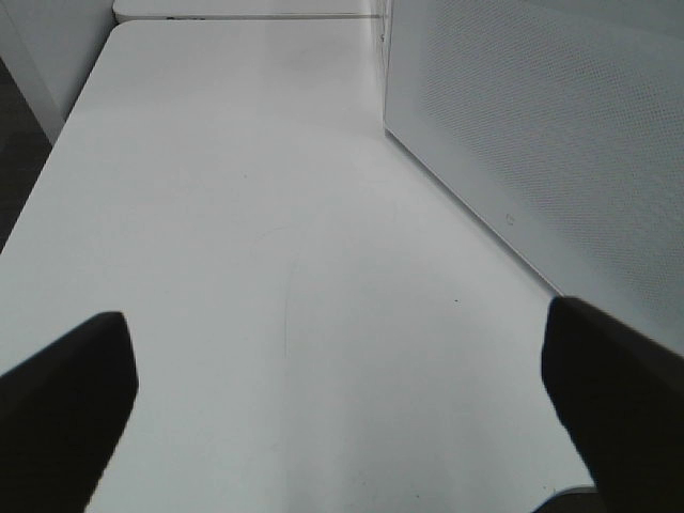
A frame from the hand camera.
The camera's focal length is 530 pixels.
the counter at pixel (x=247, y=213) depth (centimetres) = 48.6
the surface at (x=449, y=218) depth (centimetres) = 48.1
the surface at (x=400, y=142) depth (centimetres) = 54.5
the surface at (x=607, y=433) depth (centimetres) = 9.9
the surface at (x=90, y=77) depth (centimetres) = 62.2
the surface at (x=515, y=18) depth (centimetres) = 34.2
